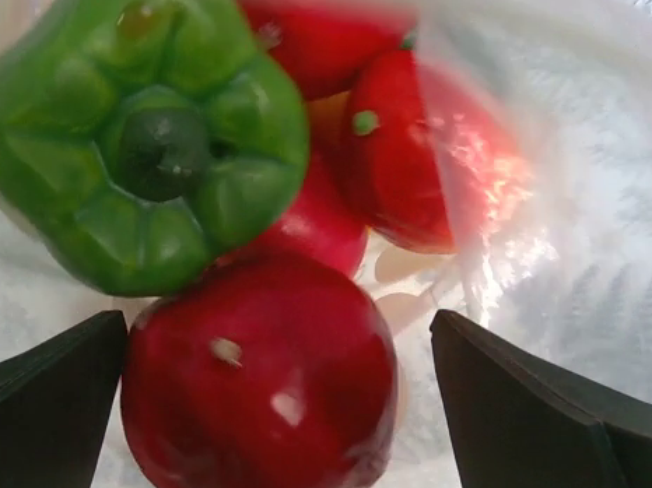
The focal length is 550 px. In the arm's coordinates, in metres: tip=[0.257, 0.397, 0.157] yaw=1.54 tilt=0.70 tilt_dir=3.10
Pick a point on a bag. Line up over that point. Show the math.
Bag: at (584, 232)
Spot straight below the gripper: (276, 322)
Offset right in the picture ≈ 0.162 m
Offset up in the picture ≈ 0.005 m
Picture right, in the arm's axes = (cos(yaw), sin(yaw)) = (cos(1.54), sin(1.54)) = (0.031, 1.000)
Picture up, in the arm's axes = (-sin(yaw), cos(yaw)) = (-1.000, 0.031)
Move = offset right × picture right + offset up × picture up = 0.162 × (0.031, 1.000) + 0.005 × (-1.000, 0.031) = (0.000, 0.162) m
Target = tip + move = (0.257, 0.397) + (0.000, 0.162) = (0.257, 0.559) m
Length of the move = √(0.000² + 0.162²) = 0.162 m
Lined up before moving (within 0.02 m)? 0.162 ≥ 0.02, so no
